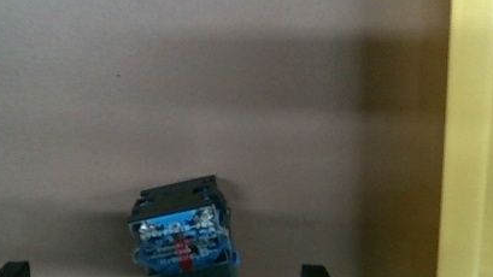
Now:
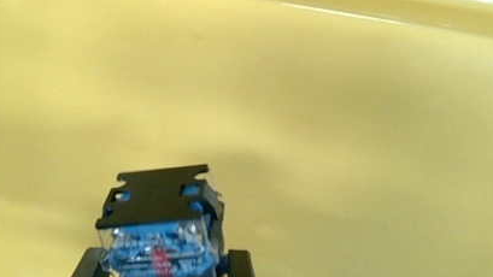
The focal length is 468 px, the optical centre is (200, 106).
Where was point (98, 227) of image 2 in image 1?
moved
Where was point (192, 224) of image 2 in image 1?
moved
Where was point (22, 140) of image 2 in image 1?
out of view
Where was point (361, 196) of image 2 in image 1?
out of view
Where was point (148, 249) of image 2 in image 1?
moved
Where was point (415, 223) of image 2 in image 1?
out of view
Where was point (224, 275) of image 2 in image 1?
on the gripper
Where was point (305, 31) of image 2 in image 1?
out of view
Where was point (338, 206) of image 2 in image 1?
out of view
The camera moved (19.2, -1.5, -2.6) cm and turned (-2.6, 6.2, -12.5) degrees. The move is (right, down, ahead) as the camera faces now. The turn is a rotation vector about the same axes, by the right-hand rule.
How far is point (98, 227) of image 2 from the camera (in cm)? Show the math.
Match in image 1: it moved, so can't triangulate
Depth ~ 14.4 cm
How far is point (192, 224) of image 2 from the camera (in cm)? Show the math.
Match in image 1: it moved, so can't triangulate
Depth ~ 14.0 cm
